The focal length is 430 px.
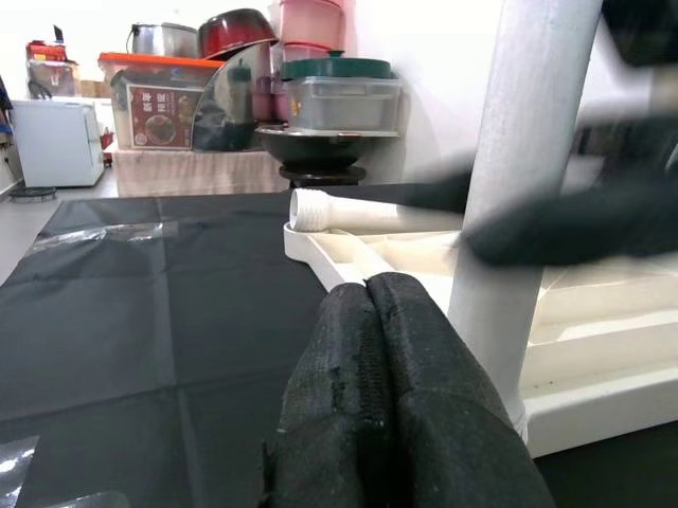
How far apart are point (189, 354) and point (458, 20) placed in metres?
0.920

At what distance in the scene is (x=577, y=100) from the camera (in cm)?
14.8

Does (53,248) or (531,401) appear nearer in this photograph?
(531,401)

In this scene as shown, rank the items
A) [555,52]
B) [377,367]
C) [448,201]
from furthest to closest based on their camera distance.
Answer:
[448,201] > [555,52] > [377,367]

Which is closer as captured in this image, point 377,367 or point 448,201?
point 377,367

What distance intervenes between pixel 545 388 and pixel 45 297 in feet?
1.331

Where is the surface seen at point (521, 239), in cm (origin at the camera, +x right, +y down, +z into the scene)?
(5.1, -0.3, 12.4)

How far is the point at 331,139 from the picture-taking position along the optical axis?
105.0 cm

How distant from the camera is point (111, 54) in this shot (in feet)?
3.551

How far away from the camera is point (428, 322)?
0.074 m

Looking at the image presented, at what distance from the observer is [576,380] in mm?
257

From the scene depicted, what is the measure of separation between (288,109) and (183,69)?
300 mm

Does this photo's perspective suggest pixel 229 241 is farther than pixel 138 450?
Yes

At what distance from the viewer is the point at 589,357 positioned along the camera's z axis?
0.263 m

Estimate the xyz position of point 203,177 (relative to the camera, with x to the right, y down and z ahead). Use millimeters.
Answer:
(-399, -204, 1217)

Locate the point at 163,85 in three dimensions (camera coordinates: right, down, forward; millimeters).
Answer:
(-482, -436, 1140)

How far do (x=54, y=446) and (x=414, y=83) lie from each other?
3.470 ft

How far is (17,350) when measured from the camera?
0.307 m

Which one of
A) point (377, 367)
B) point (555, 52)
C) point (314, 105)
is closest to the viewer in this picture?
point (377, 367)

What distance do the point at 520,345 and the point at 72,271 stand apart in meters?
0.425

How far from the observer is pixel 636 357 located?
0.275m

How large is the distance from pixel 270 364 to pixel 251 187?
1.021 m

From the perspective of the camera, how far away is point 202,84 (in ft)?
3.880
